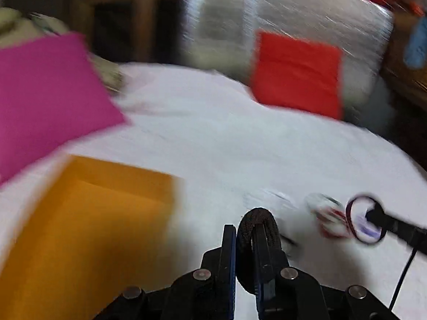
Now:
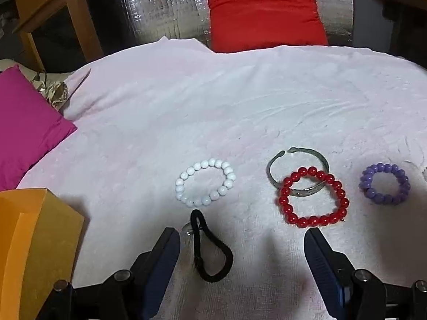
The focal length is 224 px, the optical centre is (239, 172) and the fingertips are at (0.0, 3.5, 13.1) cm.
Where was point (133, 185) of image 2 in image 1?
[205, 190]
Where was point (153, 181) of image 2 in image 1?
[223, 192]
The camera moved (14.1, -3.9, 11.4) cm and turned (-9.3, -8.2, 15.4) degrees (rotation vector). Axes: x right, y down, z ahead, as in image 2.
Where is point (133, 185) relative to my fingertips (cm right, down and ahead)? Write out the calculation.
Same point in image 1: (205, 190)
Lens distortion: too large to triangulate
Depth: about 24.8 cm
Right of the camera: about -12.9 cm
Down from the camera: about 1.6 cm
Offset = (right, down, depth) - fingertips = (-12.9, 1.6, 24.8) - (0.0, 3.5, 13.1) = (-12.9, -1.9, 11.7) cm
Between the fingers? no
